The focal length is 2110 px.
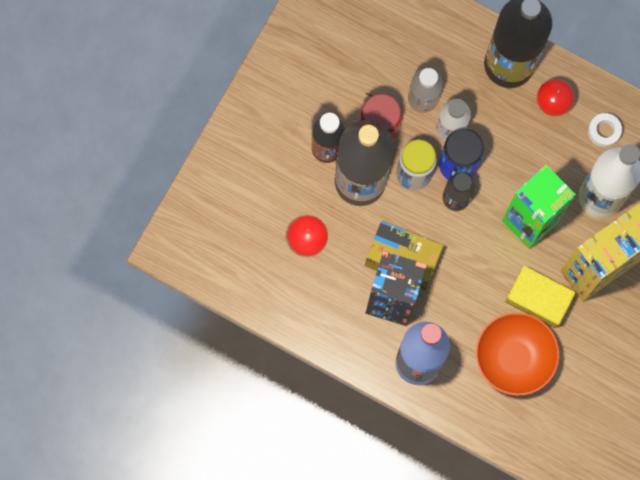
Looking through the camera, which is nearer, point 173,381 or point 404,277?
point 404,277

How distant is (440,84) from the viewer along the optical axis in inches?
138.71

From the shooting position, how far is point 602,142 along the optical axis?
3.589 m

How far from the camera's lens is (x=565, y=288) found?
3515mm

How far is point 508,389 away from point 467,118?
1.490 ft

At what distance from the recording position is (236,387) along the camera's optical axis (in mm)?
4116

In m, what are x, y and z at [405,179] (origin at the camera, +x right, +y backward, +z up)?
(0.143, -3.526, 0.101)

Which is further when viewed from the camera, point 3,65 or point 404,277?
point 3,65

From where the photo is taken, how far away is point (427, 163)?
3465mm

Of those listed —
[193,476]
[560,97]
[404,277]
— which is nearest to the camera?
[404,277]

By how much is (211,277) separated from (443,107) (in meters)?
0.481

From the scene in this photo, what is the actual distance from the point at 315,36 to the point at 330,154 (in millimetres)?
233

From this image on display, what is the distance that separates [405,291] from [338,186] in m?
0.278

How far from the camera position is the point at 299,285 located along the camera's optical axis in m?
3.546

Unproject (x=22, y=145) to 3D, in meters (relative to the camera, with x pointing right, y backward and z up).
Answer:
(-0.592, -4.205, 0.188)

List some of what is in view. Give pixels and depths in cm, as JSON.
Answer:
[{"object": "box", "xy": [403, 248], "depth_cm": 348.8}, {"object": "sponge", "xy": [540, 297], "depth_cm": 351.1}]

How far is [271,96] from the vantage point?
3612 mm

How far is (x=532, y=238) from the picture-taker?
3496mm
